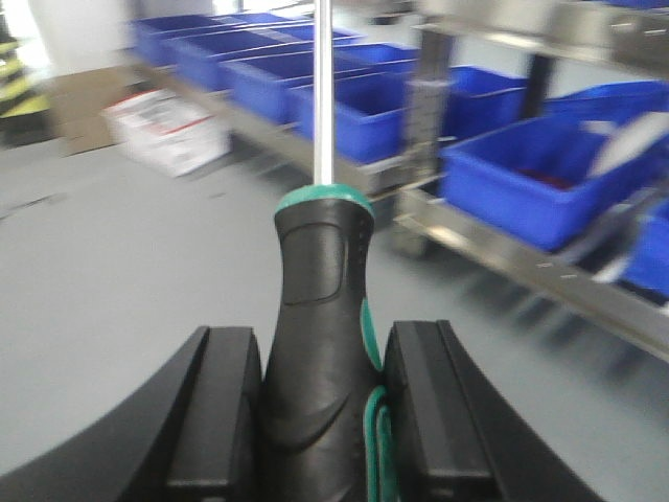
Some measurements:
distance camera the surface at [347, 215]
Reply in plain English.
13 centimetres.
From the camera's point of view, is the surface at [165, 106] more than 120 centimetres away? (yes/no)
Yes.
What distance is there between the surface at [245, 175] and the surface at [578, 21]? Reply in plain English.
Around 162 centimetres, point to point.
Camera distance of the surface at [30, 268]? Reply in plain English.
It's roughly 183 centimetres from the lens.
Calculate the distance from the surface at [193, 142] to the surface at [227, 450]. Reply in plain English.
The distance is about 236 centimetres.
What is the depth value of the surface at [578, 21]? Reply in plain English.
Looks like 94 centimetres.
